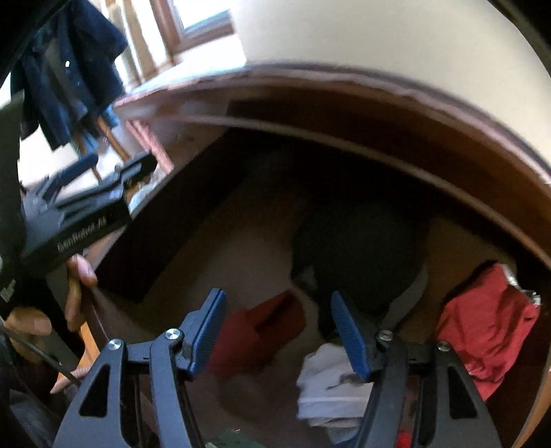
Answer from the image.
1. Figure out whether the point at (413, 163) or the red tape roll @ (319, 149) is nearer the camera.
not in view
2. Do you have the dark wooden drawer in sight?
yes
